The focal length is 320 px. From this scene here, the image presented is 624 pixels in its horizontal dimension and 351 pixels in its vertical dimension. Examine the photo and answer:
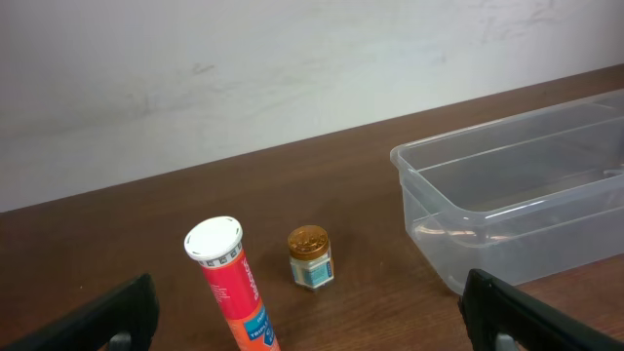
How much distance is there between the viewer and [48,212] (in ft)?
1.784

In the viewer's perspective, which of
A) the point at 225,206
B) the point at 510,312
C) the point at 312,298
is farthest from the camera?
the point at 225,206

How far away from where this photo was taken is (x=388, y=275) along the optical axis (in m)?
0.308

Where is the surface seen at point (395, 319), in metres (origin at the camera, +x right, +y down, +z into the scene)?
(0.070, 0.121, 0.267)

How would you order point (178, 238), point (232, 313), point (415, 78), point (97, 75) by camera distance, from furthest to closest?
point (415, 78) > point (97, 75) > point (178, 238) > point (232, 313)

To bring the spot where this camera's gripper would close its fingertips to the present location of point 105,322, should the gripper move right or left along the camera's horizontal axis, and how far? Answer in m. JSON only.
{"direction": "left", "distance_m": 0.047}

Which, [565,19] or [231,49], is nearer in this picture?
[231,49]

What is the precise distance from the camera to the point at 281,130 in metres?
0.619

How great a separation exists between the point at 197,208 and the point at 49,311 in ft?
0.662

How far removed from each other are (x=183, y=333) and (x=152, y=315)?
234 millimetres

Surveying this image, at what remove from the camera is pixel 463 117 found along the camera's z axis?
0.604 m

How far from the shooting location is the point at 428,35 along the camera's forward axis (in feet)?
1.963

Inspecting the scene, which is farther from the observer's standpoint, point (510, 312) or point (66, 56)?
point (66, 56)

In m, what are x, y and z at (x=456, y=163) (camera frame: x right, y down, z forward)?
(0.154, -0.014, 0.337)

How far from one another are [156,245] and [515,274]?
40.3 cm

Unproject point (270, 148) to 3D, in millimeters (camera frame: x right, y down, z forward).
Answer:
(-83, -54, 624)

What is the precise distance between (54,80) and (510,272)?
0.664 metres

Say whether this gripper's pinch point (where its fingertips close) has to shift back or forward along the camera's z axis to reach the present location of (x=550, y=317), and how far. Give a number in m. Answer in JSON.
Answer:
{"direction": "back", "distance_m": 0.031}

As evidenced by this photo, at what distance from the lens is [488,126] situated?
0.324 meters

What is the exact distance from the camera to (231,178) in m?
0.539

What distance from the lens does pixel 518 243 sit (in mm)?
237

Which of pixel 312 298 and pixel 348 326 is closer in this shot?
pixel 348 326

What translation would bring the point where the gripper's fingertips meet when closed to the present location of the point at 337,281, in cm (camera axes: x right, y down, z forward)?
(2.6, 7.0, 21.7)

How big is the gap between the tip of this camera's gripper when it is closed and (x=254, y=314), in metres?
0.127

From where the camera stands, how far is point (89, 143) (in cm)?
55.3

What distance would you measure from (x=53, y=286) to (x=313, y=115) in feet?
1.540

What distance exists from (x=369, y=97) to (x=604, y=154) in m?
0.372
